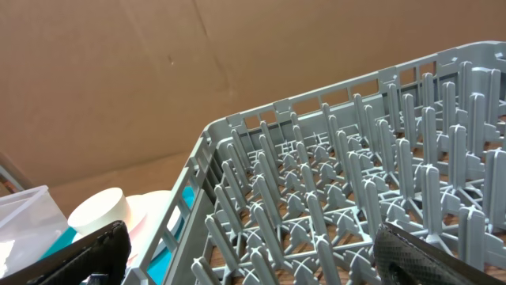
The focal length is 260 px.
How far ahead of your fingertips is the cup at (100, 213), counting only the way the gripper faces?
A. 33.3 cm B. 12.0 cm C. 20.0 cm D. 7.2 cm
C.

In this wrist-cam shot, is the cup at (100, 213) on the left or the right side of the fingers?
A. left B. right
A.

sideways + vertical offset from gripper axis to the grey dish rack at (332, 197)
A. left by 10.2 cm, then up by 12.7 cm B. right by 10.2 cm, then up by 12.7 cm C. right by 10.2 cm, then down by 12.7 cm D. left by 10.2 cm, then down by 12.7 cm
C.

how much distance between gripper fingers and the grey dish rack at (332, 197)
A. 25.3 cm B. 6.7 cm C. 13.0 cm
A.

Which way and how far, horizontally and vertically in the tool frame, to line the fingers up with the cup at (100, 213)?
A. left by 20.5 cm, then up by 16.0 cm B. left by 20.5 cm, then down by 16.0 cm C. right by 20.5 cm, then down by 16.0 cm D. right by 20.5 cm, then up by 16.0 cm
B.

